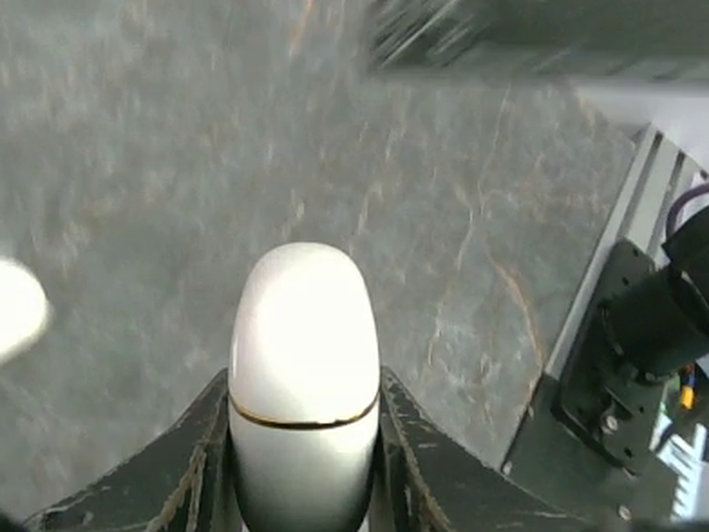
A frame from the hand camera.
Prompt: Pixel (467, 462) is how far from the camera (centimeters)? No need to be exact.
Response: 10 centimeters

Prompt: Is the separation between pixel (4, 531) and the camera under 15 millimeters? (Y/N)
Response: N

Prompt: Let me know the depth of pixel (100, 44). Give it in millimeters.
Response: 413 millimeters

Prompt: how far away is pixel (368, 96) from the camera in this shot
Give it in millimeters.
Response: 517 millimeters

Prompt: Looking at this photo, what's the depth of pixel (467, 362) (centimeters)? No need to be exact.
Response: 42 centimeters

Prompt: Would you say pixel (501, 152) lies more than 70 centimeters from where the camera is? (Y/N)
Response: N

